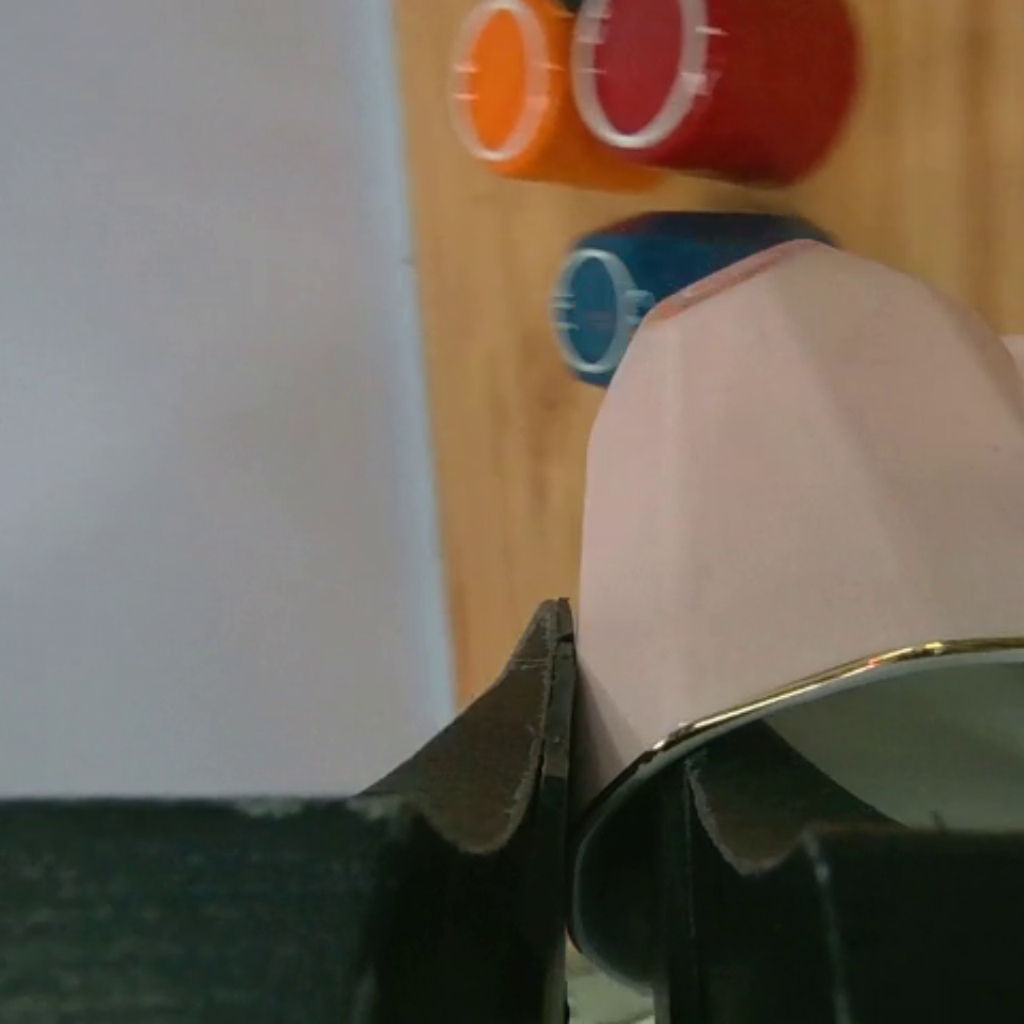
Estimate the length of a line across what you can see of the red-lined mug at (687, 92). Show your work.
Real size: about 11.4 cm
Edge pixels: (574, 92), (854, 92)
Size in pixels = 854 - 574 = 280 px
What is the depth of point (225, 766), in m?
0.647
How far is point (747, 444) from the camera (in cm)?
11.0
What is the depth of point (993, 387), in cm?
11.5
